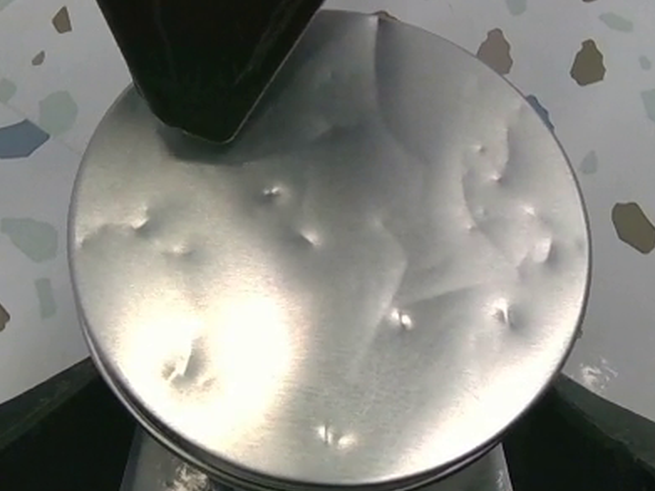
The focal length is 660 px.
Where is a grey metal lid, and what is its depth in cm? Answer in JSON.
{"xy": [329, 299], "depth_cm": 9.6}
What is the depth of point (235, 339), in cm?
9.3
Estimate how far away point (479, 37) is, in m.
0.206
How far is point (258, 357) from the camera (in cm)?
9.2
